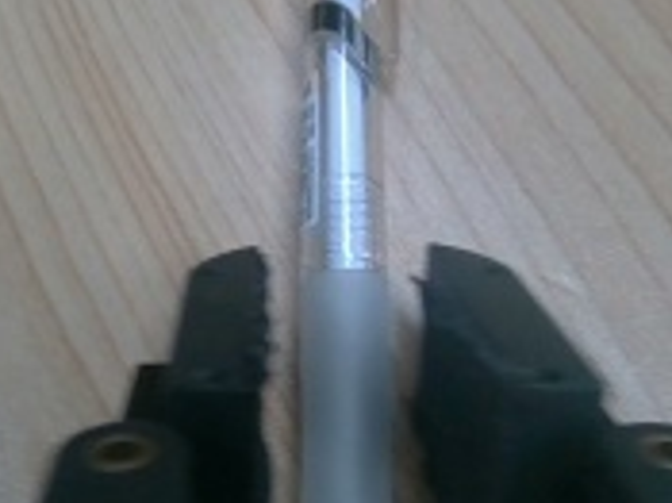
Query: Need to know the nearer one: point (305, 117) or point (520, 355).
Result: Point (520, 355)
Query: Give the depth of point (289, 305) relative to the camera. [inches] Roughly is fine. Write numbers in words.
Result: Four inches
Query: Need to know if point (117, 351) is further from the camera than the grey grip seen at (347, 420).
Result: Yes
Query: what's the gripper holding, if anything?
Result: Nothing yet
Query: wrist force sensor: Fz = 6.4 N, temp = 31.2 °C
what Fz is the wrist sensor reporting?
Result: The wrist sensor reports an Fz of 6.4 N.
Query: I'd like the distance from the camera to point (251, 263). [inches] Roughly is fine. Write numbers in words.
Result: Four inches
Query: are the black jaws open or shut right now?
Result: Open
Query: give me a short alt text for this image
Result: A clear-barrelled pen with a grey grip on a light wood-grain surface, seen from a gripper camera.
